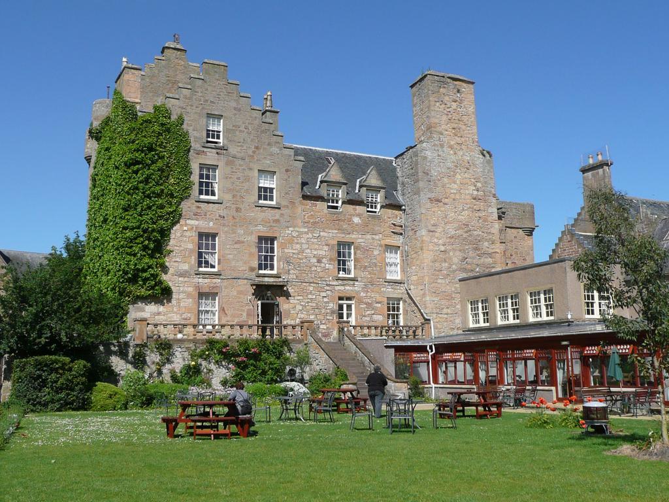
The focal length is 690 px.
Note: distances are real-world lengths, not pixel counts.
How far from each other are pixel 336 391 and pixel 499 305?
15568mm

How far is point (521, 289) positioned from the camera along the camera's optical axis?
105 ft

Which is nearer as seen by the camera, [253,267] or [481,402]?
[481,402]

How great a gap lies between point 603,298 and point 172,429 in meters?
10.1

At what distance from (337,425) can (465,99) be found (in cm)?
2447

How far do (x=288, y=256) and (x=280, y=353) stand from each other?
5607 mm

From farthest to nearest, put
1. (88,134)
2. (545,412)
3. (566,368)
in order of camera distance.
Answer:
(88,134), (566,368), (545,412)

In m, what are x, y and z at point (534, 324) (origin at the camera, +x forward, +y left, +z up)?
(30.78, -8.90, -3.27)

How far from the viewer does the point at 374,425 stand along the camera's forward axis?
18281 millimetres

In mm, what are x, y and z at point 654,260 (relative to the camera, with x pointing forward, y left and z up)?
(13125, -6074, -180)

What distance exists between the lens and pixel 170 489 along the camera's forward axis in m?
9.55

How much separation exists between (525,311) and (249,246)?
1325cm

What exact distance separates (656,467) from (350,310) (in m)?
24.8

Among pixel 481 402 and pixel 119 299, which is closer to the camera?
pixel 481 402

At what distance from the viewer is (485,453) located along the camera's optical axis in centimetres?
1275

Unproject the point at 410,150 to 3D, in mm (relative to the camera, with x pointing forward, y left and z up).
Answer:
(37719, -4146, 5463)

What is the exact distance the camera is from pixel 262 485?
9.78 metres

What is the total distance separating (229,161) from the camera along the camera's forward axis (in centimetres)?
3344

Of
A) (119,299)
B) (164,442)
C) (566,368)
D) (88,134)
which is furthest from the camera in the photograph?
(88,134)

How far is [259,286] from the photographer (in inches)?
1316

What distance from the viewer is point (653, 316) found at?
13.0 meters

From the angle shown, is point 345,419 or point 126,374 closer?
point 345,419

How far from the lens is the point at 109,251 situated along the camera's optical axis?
101 feet
